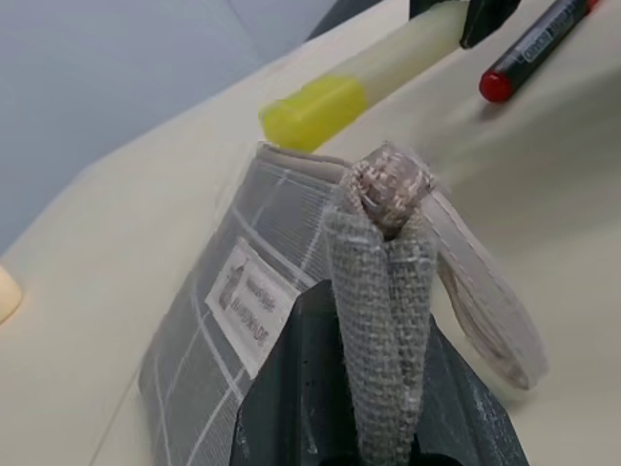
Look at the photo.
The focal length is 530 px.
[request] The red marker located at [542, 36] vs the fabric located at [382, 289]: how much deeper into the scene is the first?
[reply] The red marker located at [542, 36] sits 23.1 cm further back.
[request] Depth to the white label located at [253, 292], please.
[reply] Somewhere near 16.0 cm.
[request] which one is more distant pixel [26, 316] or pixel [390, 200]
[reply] Pixel [26, 316], by depth.
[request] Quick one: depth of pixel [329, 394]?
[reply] Maybe 6.5 cm.
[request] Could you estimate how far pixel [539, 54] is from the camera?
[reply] I'd say 28.9 cm.
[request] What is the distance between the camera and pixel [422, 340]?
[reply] It's about 6.1 cm away.
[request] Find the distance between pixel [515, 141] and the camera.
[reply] Maybe 24.9 cm.
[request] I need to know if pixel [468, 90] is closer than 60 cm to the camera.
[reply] yes
